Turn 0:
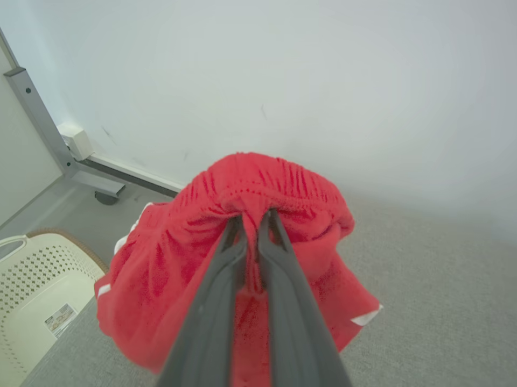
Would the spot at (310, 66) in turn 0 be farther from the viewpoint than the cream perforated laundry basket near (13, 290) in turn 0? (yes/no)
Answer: no
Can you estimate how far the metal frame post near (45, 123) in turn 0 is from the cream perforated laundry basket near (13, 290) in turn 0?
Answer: 42.0cm
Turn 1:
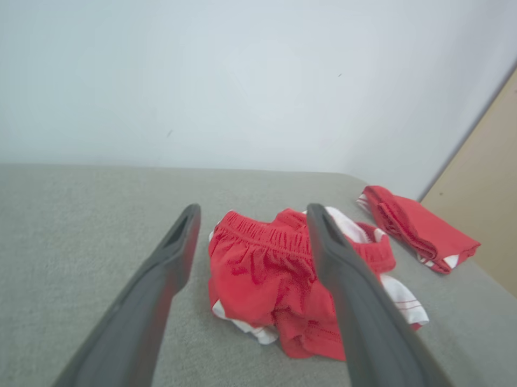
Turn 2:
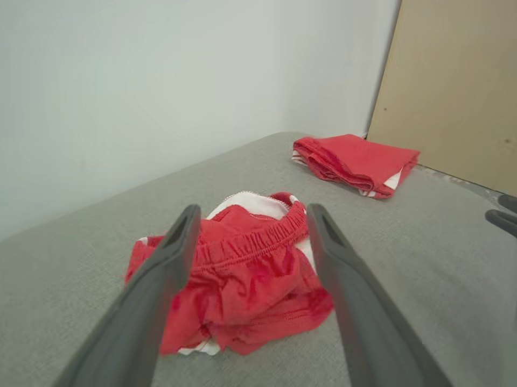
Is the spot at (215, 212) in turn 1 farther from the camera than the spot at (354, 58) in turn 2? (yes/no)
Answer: no
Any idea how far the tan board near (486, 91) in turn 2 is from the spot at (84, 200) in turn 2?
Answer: 136.2cm
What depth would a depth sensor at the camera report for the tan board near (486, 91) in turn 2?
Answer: 99.2cm
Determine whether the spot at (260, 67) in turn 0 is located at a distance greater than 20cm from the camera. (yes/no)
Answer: yes
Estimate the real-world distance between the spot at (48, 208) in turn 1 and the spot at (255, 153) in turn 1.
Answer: 46.8cm
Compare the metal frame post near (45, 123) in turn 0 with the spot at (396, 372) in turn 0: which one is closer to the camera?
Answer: the spot at (396, 372) in turn 0
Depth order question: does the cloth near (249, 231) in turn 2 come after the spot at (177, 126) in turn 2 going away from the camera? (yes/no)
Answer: no
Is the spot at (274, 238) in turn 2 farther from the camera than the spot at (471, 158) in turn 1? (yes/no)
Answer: no
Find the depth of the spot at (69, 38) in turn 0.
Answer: 58.1cm
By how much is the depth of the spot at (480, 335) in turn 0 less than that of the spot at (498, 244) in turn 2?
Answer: 10.3cm
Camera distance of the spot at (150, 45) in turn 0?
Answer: 51.6cm
